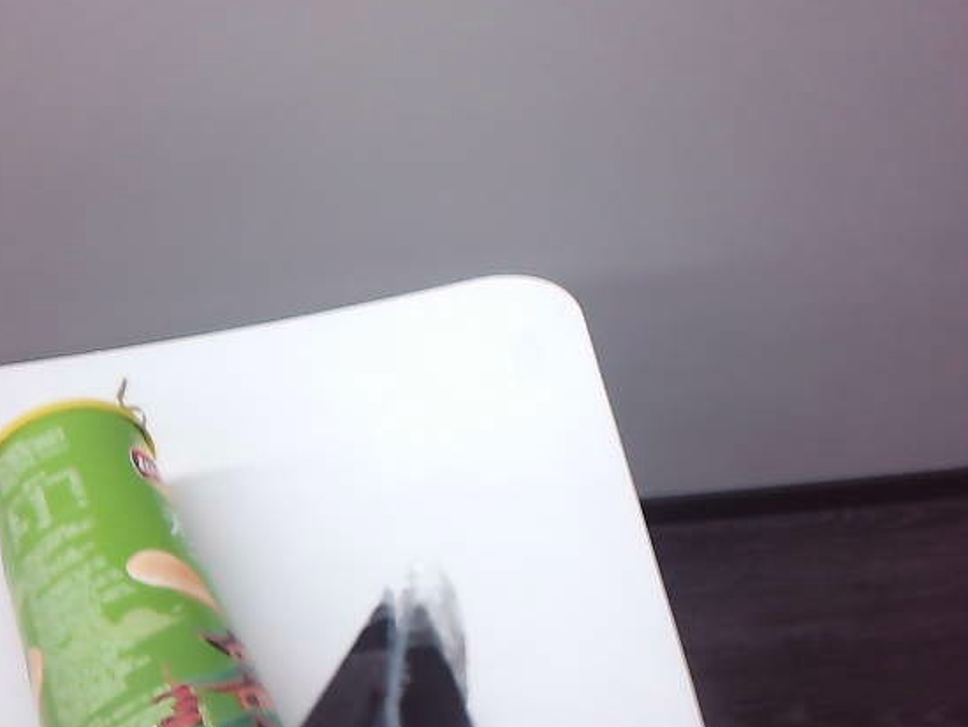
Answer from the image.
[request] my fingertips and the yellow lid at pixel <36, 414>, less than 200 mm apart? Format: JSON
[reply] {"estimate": false}
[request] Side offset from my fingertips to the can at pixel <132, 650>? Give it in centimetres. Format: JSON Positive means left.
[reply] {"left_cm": 9.3}
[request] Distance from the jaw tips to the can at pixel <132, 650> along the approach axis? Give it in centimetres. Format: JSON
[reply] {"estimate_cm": 9.1}
